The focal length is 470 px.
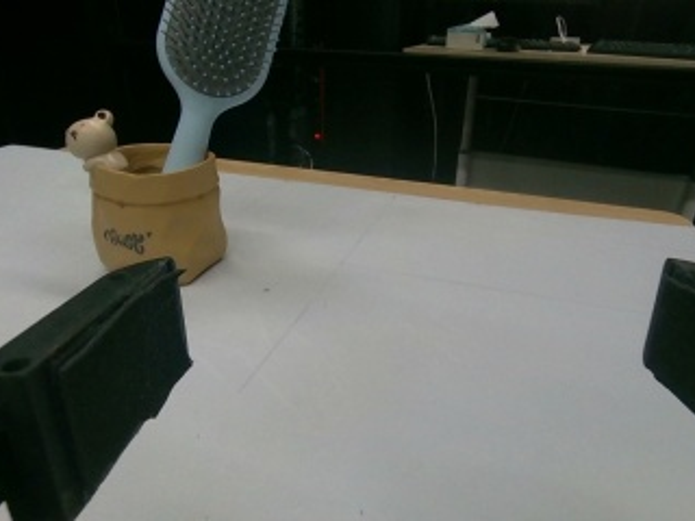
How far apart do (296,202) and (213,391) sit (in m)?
0.24

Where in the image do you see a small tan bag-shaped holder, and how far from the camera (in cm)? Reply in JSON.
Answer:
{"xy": [157, 215], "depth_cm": 29.4}

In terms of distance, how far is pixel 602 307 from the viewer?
0.28m

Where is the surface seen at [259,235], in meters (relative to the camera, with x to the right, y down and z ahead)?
(-0.070, -0.020, 0.386)

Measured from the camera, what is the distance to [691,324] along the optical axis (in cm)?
7.3

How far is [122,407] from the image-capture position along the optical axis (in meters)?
0.07

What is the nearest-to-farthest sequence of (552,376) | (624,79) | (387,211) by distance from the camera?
1. (552,376)
2. (387,211)
3. (624,79)

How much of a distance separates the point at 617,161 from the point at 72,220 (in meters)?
1.62

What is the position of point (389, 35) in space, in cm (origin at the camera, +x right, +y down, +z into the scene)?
(14.4, -75.5, 157.4)

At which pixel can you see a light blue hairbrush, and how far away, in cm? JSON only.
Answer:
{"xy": [216, 55], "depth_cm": 29.6}

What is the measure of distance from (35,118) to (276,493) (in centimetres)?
130.2

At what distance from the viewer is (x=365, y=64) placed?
3.969 feet

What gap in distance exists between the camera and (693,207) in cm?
141.4

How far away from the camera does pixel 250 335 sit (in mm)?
269

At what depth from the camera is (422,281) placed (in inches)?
12.52

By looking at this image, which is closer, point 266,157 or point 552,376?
point 552,376

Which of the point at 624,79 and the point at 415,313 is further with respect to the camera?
the point at 624,79

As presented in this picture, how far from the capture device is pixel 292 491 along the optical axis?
182mm

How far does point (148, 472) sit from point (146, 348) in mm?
140
